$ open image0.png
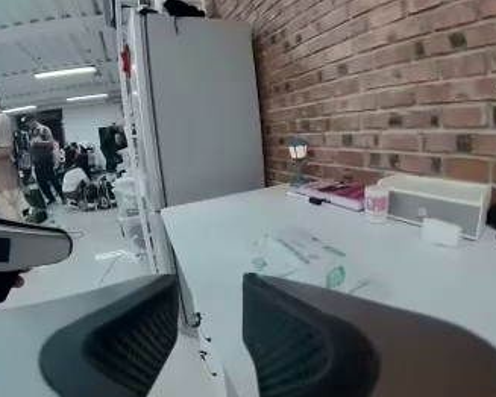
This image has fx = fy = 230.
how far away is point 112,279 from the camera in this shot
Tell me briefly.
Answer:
About 59.7in from the camera.
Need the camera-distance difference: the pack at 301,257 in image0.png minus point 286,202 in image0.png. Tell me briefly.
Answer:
About -14.9in.
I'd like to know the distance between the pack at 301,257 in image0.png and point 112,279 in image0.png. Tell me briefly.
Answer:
roughly 66.0in
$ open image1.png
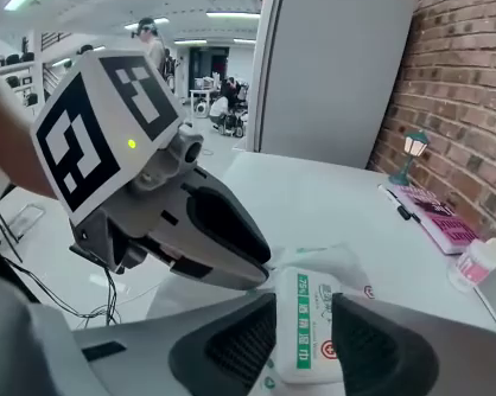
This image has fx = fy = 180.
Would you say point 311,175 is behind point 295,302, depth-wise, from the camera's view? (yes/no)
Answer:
Yes
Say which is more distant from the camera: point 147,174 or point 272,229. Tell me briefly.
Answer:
Point 272,229, I'd say.
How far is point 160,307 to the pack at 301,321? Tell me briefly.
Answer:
About 5.9in.
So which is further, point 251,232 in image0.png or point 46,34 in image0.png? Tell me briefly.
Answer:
Point 46,34 in image0.png is further.
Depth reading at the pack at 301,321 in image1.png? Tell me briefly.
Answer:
4.7in.
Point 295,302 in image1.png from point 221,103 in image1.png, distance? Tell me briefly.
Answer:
About 150.8in, straight-line.
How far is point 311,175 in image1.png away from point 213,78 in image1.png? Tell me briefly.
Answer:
Looks like 197.5in.
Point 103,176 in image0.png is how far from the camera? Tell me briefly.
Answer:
127.6in or so.
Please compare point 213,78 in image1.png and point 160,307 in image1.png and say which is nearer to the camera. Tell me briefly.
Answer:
Point 160,307 in image1.png is nearer.
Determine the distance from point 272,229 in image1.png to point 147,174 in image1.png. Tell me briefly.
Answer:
Just about 8.0in.
